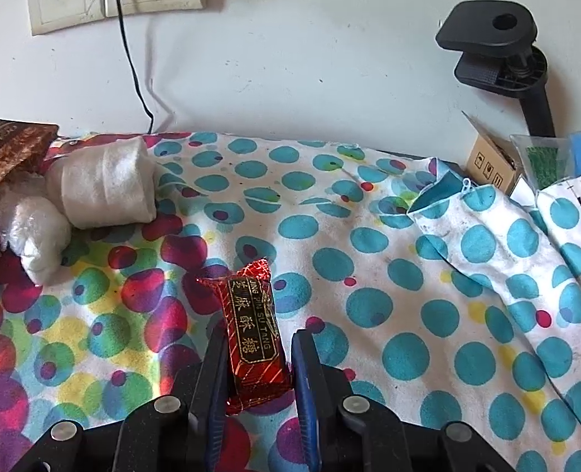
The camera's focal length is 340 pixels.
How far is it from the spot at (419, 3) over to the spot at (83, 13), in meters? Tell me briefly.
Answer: The distance from the spot at (419, 3) to the spot at (83, 13) is 0.279 m.
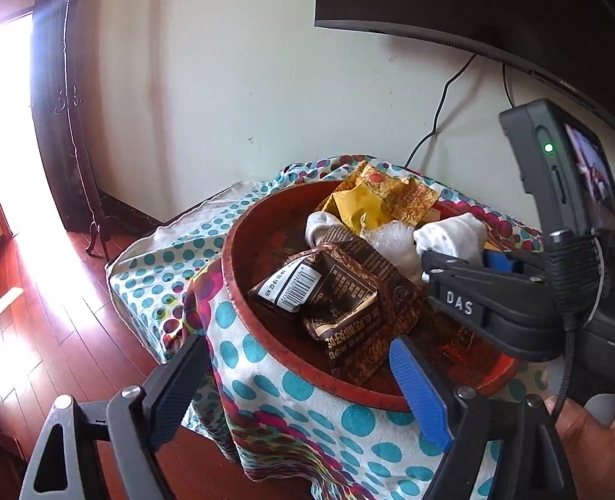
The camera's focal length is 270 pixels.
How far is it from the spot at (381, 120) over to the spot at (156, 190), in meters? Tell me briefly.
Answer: The distance from the spot at (381, 120) to the spot at (156, 190) is 1.096 m.
